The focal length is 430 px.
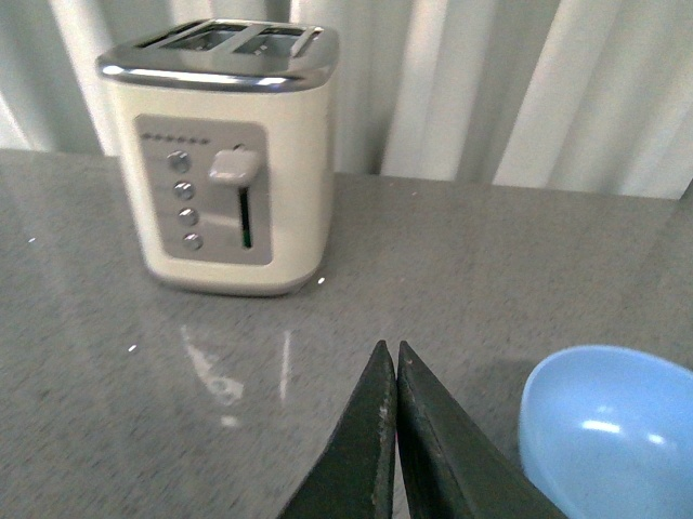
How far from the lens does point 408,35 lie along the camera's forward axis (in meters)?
0.48

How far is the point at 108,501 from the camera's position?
22.3cm

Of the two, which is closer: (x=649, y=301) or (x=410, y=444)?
(x=410, y=444)

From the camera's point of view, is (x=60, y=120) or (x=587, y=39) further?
(x=60, y=120)

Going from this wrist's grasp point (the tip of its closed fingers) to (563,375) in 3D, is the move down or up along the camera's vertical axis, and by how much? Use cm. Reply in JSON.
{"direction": "down", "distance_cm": 4.4}

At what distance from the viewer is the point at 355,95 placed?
0.55m

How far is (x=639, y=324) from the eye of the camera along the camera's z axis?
0.37 metres

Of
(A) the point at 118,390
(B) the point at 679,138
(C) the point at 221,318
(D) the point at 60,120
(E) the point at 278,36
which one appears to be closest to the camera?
(A) the point at 118,390

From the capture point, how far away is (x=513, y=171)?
0.58m

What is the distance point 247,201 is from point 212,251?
52mm

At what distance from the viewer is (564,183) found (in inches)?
23.71

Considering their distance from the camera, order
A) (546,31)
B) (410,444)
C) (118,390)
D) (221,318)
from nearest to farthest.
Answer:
(410,444), (118,390), (221,318), (546,31)

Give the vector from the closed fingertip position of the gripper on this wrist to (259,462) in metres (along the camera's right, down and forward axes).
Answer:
(-0.058, 0.091, 0.144)

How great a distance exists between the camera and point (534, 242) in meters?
0.48

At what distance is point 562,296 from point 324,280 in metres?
0.22

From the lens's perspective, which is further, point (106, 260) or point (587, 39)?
point (587, 39)

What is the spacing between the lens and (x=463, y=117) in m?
0.54

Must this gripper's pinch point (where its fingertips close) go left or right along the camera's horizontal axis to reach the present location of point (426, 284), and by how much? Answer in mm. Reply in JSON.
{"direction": "right", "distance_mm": 65}

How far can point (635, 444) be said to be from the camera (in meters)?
0.26

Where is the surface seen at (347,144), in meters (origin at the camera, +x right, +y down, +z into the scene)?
(0.001, -0.164, 0.583)

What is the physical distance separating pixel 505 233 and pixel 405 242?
123 mm

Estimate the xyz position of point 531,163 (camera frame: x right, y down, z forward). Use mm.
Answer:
(247, -137, 575)

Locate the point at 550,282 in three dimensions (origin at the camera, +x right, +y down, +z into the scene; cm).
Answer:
(19.7, 1.6, 41.4)

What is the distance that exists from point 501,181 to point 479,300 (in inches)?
10.84

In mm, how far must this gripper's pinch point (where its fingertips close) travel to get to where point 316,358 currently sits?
220

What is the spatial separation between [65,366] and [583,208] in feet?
1.93

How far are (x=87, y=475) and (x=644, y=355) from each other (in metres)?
0.32
